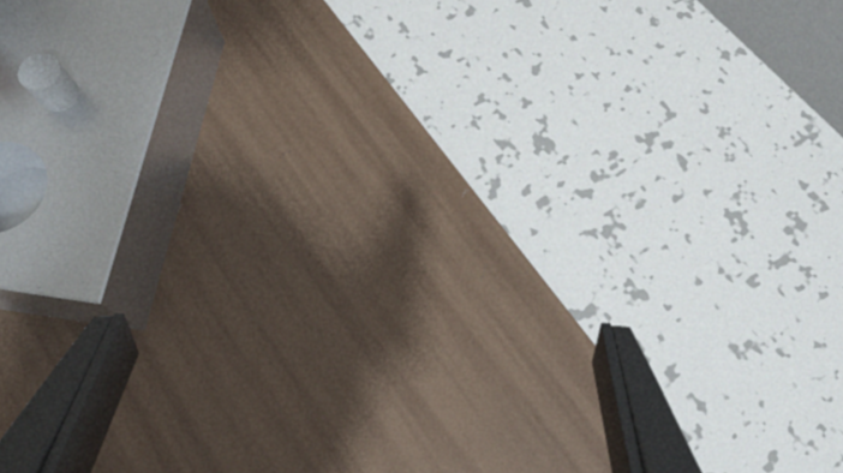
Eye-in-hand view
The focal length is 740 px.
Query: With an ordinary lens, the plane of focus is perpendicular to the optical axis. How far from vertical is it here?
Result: 71°
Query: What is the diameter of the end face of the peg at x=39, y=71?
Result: 1 cm
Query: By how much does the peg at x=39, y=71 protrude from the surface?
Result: 1 cm
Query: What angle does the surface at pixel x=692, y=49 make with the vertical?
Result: 90°
